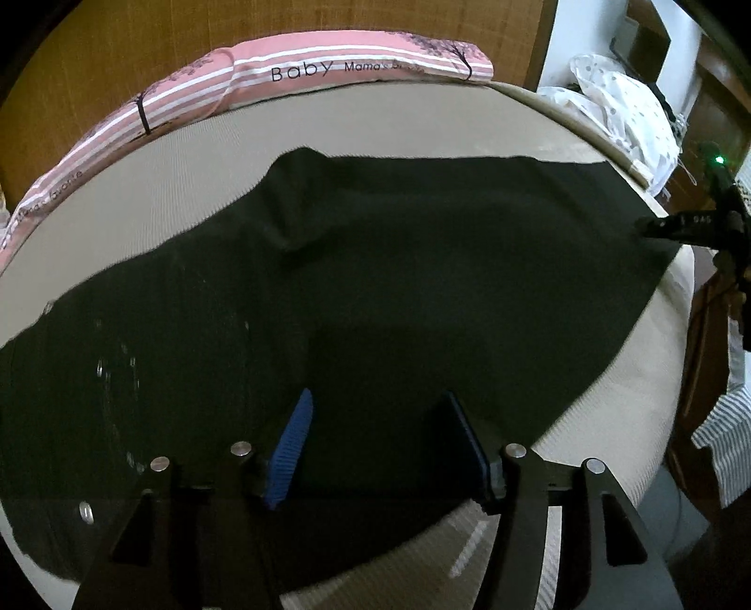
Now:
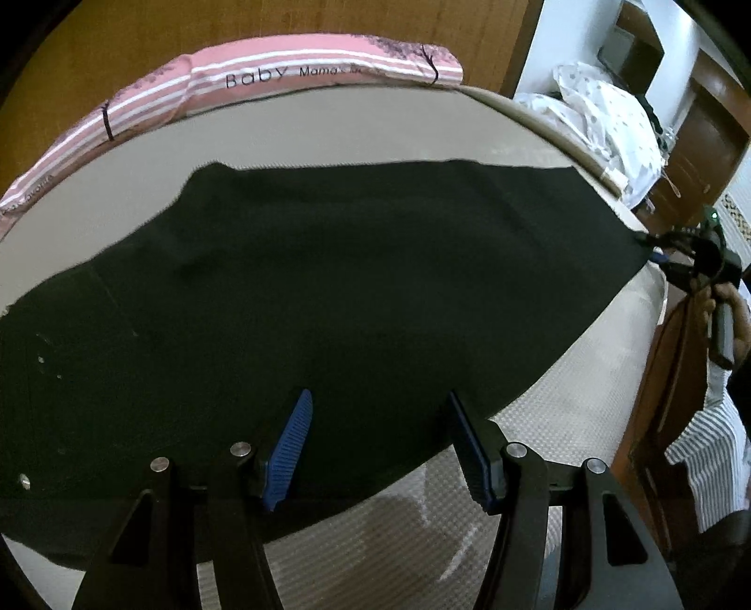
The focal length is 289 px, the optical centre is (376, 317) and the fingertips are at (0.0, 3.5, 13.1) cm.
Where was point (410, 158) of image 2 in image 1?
[477, 153]
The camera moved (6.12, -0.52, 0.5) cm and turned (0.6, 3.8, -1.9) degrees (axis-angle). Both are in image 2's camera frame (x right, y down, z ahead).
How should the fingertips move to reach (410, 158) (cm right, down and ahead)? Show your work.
In image 1: (477, 153)
Lens distortion: too large to triangulate
Depth by eye ≈ 27.2 cm
Right of the camera ≈ 3.6 cm
Down from the camera ≈ -16.9 cm
From the fingertips = (right, down, depth) − fingertips = (3.6, -16.9, 27.2) − (0.0, 3.5, 13.1) = (3.6, -20.4, 14.1) cm
Between the fingers? no
